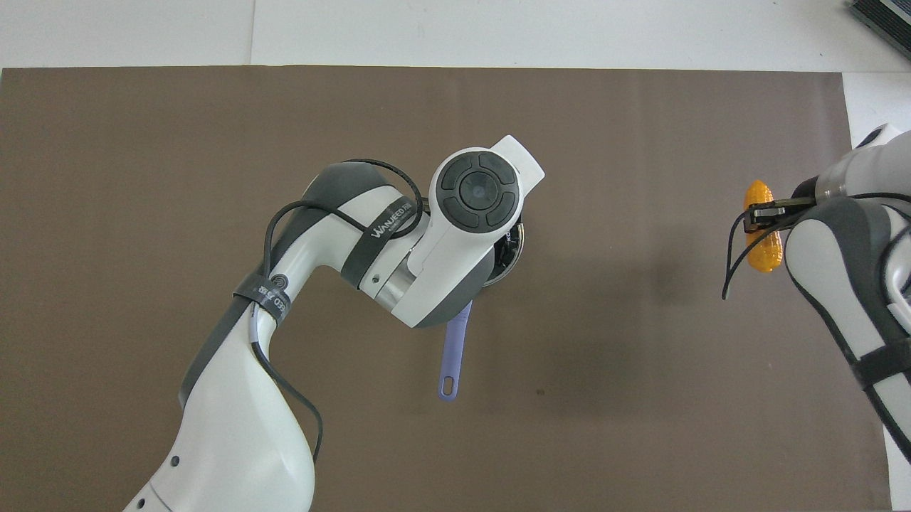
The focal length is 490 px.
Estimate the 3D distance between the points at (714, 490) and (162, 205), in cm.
109.2
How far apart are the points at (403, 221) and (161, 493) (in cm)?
27.0
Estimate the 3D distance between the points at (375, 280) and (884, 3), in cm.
110.5
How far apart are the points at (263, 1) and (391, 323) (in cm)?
67.0
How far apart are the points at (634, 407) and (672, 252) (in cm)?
28.7
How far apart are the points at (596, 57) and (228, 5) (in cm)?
72.0
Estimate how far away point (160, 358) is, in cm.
84.6
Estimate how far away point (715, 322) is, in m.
0.867
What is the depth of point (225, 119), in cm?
91.2
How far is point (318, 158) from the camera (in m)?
0.899
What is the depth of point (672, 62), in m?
0.939
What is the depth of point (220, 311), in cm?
85.4
